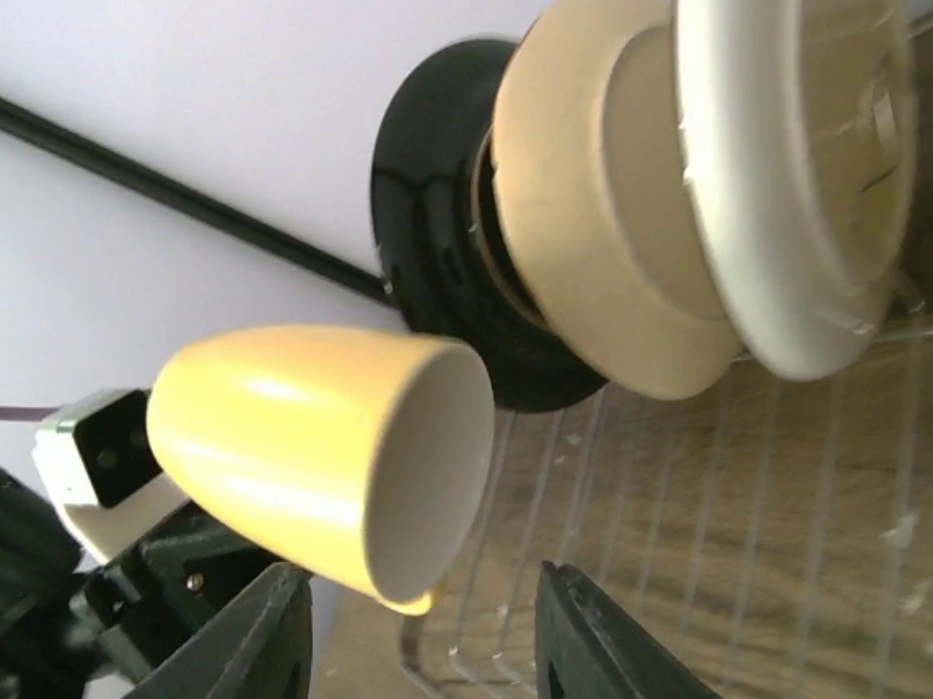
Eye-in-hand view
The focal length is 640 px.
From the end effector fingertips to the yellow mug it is 7.6 cm.
